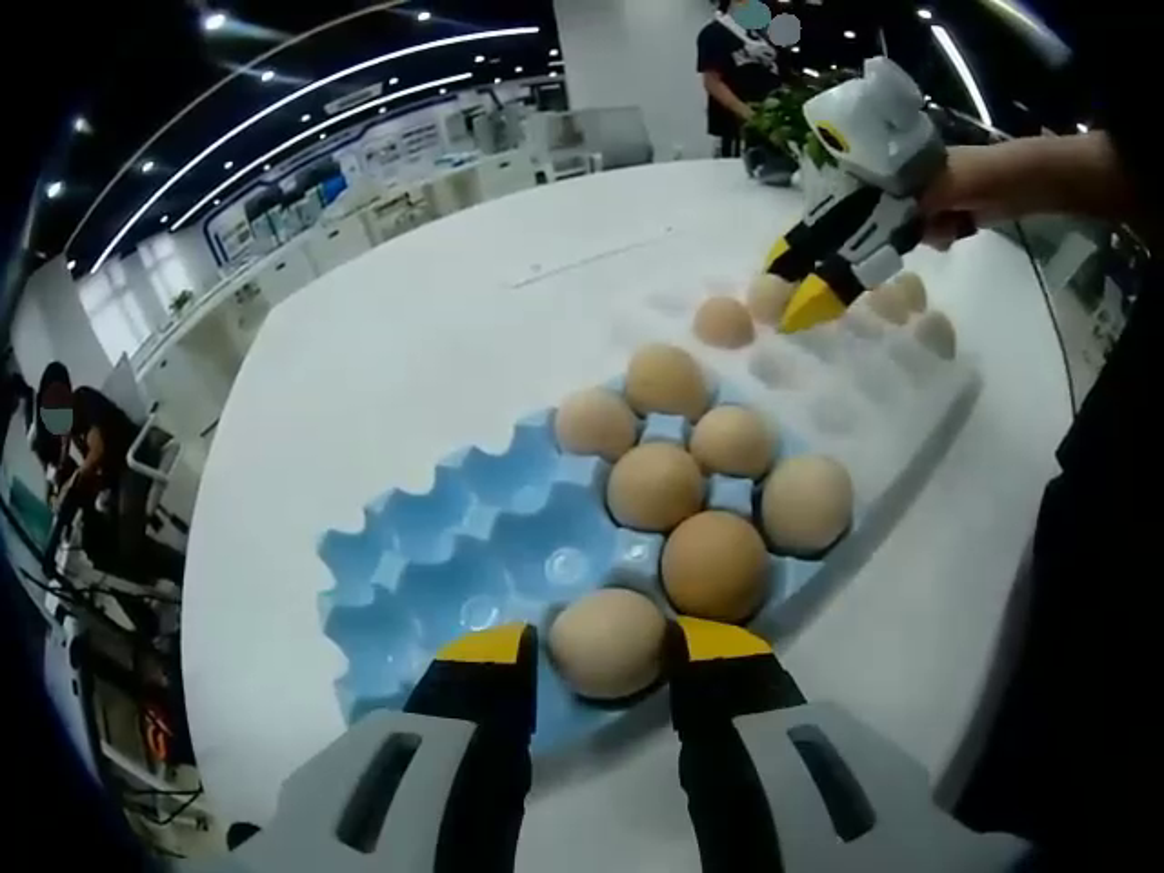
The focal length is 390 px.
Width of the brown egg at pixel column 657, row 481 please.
About 1.5 in
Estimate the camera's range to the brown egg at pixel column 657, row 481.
About 5.7 in
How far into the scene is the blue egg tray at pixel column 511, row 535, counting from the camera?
About 6.3 in
